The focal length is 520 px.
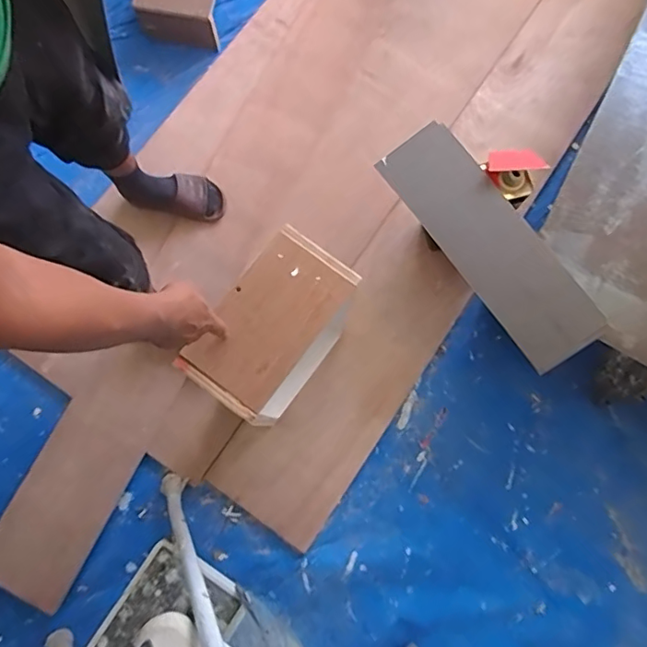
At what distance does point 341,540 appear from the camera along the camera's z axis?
1137mm

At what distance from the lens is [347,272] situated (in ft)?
2.573

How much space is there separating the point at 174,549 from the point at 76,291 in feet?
2.193

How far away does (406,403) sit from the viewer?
1.215 metres

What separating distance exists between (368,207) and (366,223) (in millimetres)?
40

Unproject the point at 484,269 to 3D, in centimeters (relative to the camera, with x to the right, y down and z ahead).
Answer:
(31.2, -10.4, 100.9)

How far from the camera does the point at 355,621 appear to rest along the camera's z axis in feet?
3.614

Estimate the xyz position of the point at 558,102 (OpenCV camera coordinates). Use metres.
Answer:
(0.589, -0.555, 1.309)

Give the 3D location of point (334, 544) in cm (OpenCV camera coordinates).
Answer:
(2.3, 48.1, 113.5)

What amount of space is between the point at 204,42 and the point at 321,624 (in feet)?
4.717

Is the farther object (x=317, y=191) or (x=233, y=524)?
(x=317, y=191)

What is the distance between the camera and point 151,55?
4.498 feet

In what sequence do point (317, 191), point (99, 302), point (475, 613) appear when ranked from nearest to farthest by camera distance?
point (99, 302)
point (475, 613)
point (317, 191)

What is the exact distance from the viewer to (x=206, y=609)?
67.1 centimetres

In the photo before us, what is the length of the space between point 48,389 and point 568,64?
1.530 metres

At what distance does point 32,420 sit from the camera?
1.207m

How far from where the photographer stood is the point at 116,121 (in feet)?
2.673

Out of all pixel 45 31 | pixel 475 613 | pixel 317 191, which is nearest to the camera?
pixel 45 31

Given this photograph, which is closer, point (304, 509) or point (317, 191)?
point (304, 509)

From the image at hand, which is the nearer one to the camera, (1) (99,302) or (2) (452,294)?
(1) (99,302)

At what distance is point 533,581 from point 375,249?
2.711ft

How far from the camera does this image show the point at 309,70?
1.381 metres

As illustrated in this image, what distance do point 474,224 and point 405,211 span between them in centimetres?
31.5
